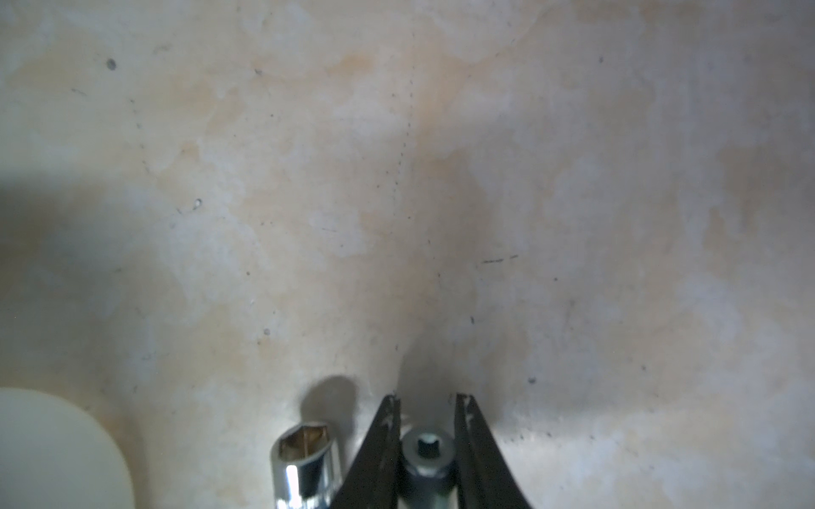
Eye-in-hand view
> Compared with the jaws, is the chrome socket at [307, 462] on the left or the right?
left
